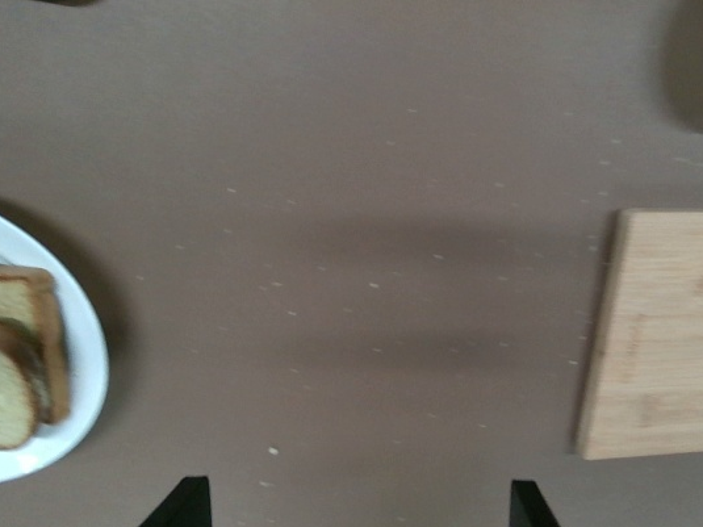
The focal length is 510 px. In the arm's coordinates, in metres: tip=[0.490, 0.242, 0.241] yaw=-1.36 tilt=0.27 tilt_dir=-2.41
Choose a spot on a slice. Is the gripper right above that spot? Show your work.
Slice: at (11, 390)
Going straight down, the gripper lands at: (337, 276)
Error right in the image ~ -0.218 m
Error up in the image ~ -0.049 m
Image right, in the arm's axes = (cos(yaw), sin(yaw)) = (cos(-1.36), sin(-1.36)) = (0.209, -0.978)
Image up, in the arm's axes = (-sin(yaw), cos(yaw)) = (0.978, 0.209)
Move = error right * image right + error up * image up = -0.218 * (0.209, -0.978) + (-0.049) * (0.978, 0.209) = (-0.093, 0.203) m
Goal = tip + move = (0.490, 0.242) + (-0.093, 0.203) = (0.397, 0.445) m
Distance to move = sqrt((-0.093)**2 + 0.203**2) = 0.223 m
Lined up (within 0.02 m)? 0.223 >= 0.02, so no
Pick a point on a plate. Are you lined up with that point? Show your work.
Plate: at (3, 242)
Going straight down, the gripper lands at: (337, 276)
Error right in the image ~ -0.216 m
Error up in the image ~ 0.043 m
Image right, in the arm's axes = (cos(yaw), sin(yaw)) = (cos(-1.36), sin(-1.36)) = (0.209, -0.978)
Image up, in the arm's axes = (-sin(yaw), cos(yaw)) = (0.978, 0.209)
Move = error right * image right + error up * image up = -0.216 * (0.209, -0.978) + 0.043 * (0.978, 0.209) = (-0.003, 0.220) m
Goal = tip + move = (0.490, 0.242) + (-0.003, 0.220) = (0.487, 0.462) m
Distance to move = sqrt((-0.003)**2 + 0.220**2) = 0.220 m
Lined up (within 0.02 m)? 0.220 >= 0.02, so no
